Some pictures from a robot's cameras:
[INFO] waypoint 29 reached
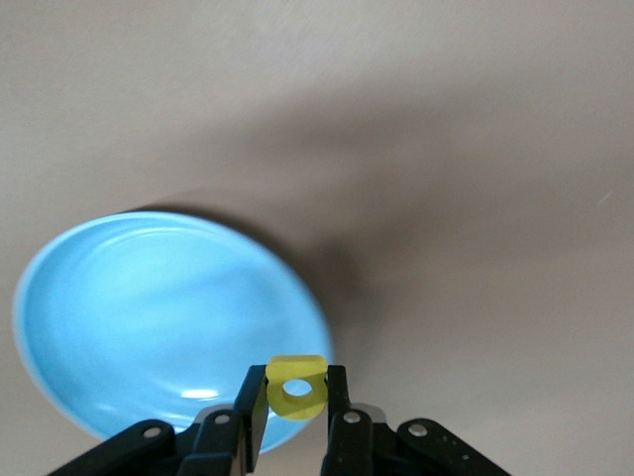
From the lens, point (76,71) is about 0.202 m away.
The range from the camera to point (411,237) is 0.235 m.
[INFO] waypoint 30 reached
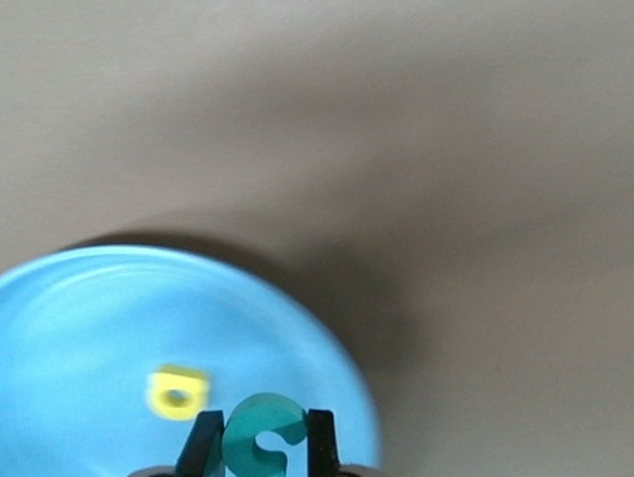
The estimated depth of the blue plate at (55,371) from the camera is 0.246 m.
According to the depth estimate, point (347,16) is 0.197 m from the camera.
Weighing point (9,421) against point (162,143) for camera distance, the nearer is point (162,143).
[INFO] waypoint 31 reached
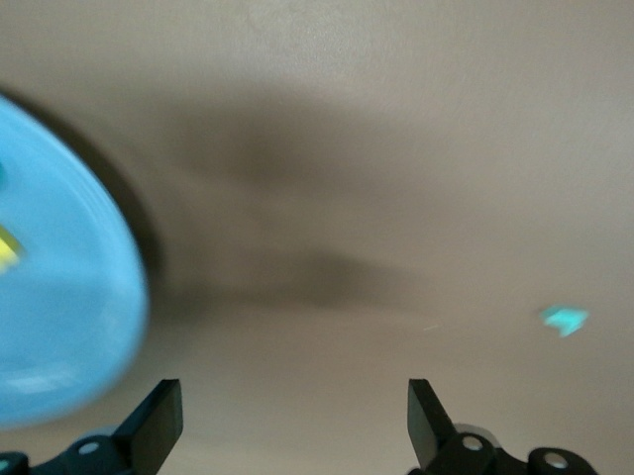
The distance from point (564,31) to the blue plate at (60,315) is 0.316 m.
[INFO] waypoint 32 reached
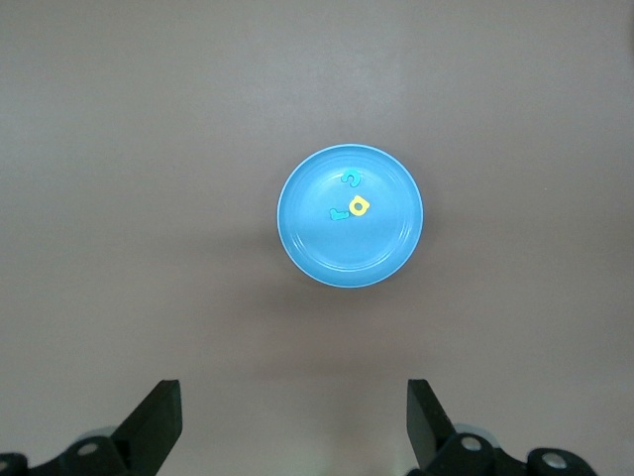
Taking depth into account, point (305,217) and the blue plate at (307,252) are 0.049 m apart.
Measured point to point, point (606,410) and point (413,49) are 0.628 m apart.
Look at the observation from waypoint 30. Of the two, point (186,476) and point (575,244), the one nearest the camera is point (186,476).
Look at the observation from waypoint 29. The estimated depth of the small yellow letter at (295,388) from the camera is 0.156 m.
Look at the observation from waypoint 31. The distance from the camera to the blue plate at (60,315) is 0.221 m.
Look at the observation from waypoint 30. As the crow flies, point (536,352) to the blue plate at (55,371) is 0.218 m.
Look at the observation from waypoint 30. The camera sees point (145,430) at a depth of 0.257 m.
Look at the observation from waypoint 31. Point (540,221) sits 0.241 m from the camera.
